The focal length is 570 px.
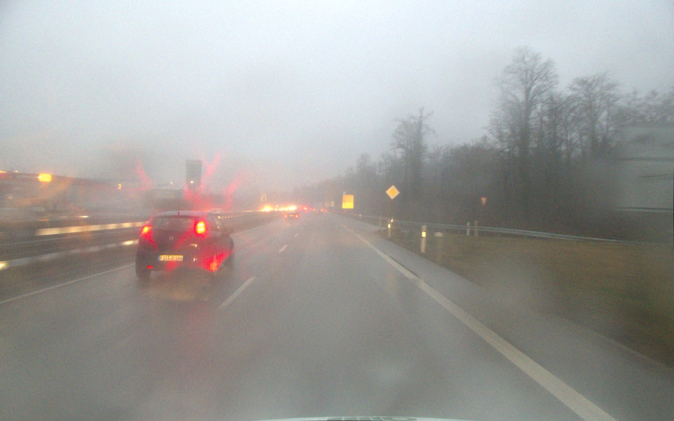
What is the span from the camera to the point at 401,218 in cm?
3312

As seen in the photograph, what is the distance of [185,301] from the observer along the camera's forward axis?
1042 centimetres

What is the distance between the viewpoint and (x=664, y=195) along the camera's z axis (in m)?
9.83

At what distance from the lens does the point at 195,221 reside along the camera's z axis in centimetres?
1093

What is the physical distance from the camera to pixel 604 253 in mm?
10049

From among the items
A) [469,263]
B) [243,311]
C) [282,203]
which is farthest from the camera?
[282,203]

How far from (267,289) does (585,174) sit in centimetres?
625

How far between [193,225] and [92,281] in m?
1.99

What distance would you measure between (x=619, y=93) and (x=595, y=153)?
1.06 meters

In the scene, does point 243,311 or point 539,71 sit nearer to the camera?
point 243,311

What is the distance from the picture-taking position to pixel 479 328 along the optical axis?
753 centimetres

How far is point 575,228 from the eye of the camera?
403 inches

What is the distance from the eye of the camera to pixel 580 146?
10171 mm

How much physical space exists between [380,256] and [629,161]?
23.7m

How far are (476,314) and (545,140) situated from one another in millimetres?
3864

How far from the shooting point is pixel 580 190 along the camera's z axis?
10.2m

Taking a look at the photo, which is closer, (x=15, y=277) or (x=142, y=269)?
(x=142, y=269)

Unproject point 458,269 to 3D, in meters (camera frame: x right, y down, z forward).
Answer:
(3.17, 1.63, 15.49)

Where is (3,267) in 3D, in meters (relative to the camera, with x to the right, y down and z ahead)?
(-6.95, 1.18, 11.63)

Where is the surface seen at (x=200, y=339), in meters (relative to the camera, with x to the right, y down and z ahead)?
(-1.65, 1.46, 6.57)

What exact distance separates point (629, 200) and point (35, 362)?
9263 millimetres

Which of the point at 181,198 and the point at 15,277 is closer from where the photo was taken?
the point at 181,198

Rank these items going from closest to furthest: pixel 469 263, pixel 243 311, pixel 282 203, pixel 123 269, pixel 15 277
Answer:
pixel 243 311 → pixel 123 269 → pixel 15 277 → pixel 469 263 → pixel 282 203
